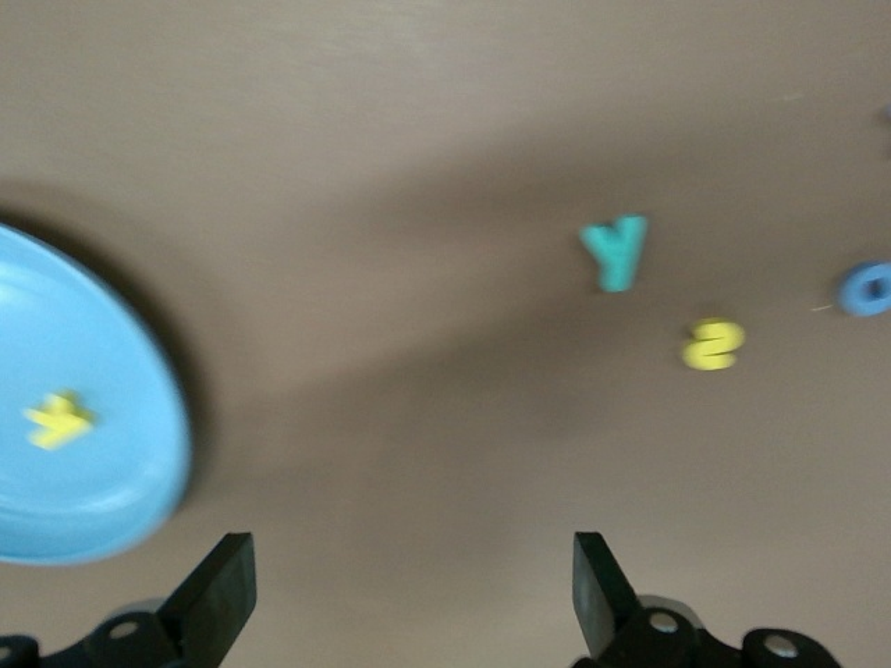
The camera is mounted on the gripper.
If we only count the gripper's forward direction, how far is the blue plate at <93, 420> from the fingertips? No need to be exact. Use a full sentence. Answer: In the pointing direction, the distance still to close between the jaws and the blue plate at <93, 420> is 5 inches.
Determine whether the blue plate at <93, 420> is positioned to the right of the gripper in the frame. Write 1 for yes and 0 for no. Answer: 0
